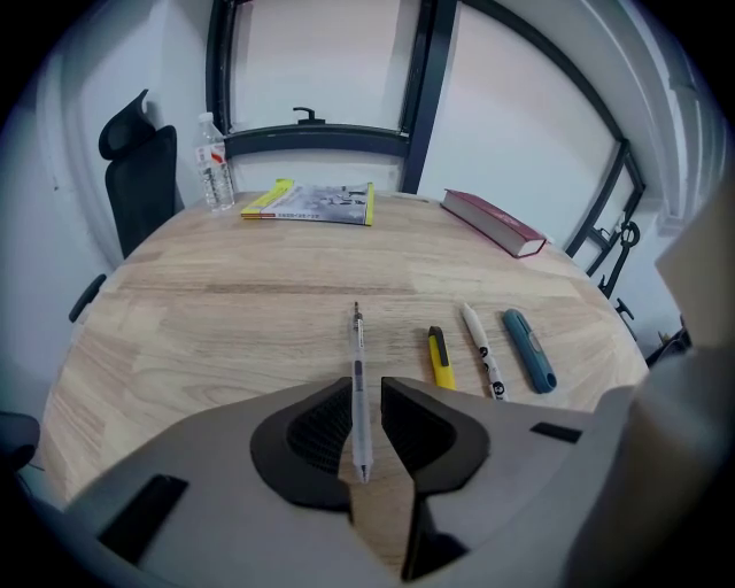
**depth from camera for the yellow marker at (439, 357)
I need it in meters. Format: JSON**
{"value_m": 0.134}

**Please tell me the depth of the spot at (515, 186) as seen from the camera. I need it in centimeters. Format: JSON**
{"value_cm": 71.6}

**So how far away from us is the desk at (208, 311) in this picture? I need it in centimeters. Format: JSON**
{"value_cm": 14.7}

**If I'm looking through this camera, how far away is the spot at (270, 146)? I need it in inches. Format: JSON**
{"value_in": 22.7}

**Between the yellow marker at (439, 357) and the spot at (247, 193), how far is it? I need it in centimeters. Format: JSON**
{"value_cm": 61.9}

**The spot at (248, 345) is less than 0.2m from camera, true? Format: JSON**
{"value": true}

